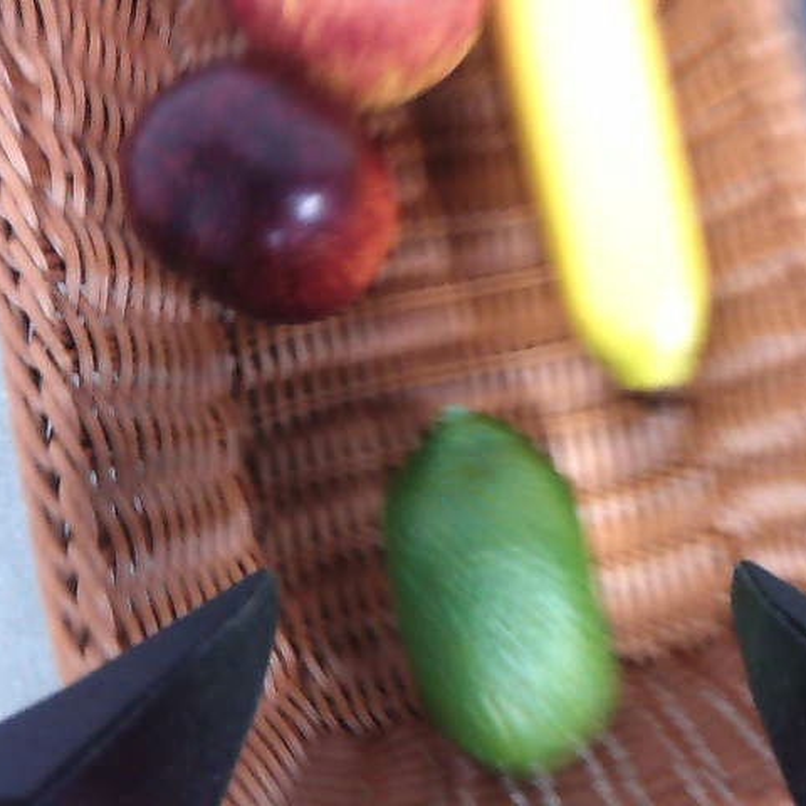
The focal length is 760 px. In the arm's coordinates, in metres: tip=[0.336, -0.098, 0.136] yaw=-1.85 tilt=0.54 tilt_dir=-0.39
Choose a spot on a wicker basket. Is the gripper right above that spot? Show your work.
Wicker basket: at (202, 445)
Spot straight below the gripper: (495, 572)
Error right in the image ≈ -0.077 m
Error up in the image ≈ 0.033 m
Image right, in the arm's axes = (cos(yaw), sin(yaw)) = (cos(-1.85), sin(-1.85)) = (-0.276, -0.961)
Image up, in the arm's axes = (-sin(yaw), cos(yaw)) = (0.961, -0.276)
Move = error right · image right + error up · image up = -0.077 · (-0.276, -0.961) + 0.033 · (0.961, -0.276) = (0.053, 0.065) m
Target = tip + move = (0.336, -0.098) + (0.053, 0.065) = (0.389, -0.033) m
Length of the move = √(0.053² + 0.065²) = 0.084 m
Lined up (within 0.02 m)? 0.084 ≥ 0.02, so no
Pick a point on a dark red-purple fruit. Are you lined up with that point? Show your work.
Dark red-purple fruit: at (257, 192)
Spot straight below the gripper: (495, 572)
Error right in the image ≈ -0.055 m
Error up in the image ≈ 0.086 m
Image right, in the arm's axes = (cos(yaw), sin(yaw)) = (cos(-1.85), sin(-1.85)) = (-0.276, -0.961)
Image up, in the arm's axes = (-sin(yaw), cos(yaw)) = (0.961, -0.276)
Move = error right · image right + error up · image up = -0.055 · (-0.276, -0.961) + 0.086 · (0.961, -0.276) = (0.098, 0.029) m
Target = tip + move = (0.336, -0.098) + (0.098, 0.029) = (0.434, -0.069) m
Length of the move = √(0.098² + 0.029²) = 0.102 m
Lined up (within 0.02 m)? 0.102 ≥ 0.02, so no
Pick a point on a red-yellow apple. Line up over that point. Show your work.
Red-yellow apple: at (378, 51)
Spot straight below the gripper: (495, 572)
Error right in the image ≈ -0.029 m
Error up in the image ≈ 0.124 m
Image right, in the arm's axes = (cos(yaw), sin(yaw)) = (cos(-1.85), sin(-1.85)) = (-0.276, -0.961)
Image up, in the arm's axes = (-sin(yaw), cos(yaw)) = (0.961, -0.276)
Move = error right · image right + error up · image up = -0.029 · (-0.276, -0.961) + 0.124 · (0.961, -0.276) = (0.127, -0.006) m
Target = tip + move = (0.336, -0.098) + (0.127, -0.006) = (0.463, -0.104) m
Length of the move = √(0.127² + (-0.006)²) = 0.127 m
Lined up before moving (within 0.02 m)? 0.127 ≥ 0.02, so no
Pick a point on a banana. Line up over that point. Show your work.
Banana: at (583, 59)
Spot straight below the gripper: (495, 572)
Error right in the image ≈ 0.023 m
Error up in the image ≈ 0.133 m
Image right, in the arm's axes = (cos(yaw), sin(yaw)) = (cos(-1.85), sin(-1.85)) = (-0.276, -0.961)
Image up, in the arm's axes = (-sin(yaw), cos(yaw)) = (0.961, -0.276)
Move = error right · image right + error up · image up = 0.023 · (-0.276, -0.961) + 0.133 · (0.961, -0.276) = (0.121, -0.059) m
Target = tip + move = (0.336, -0.098) + (0.121, -0.059) = (0.457, -0.157) m
Length of the move = √(0.121² + (-0.059)²) = 0.135 m
Lined up before moving (within 0.02 m)? 0.135 ≥ 0.02, so no
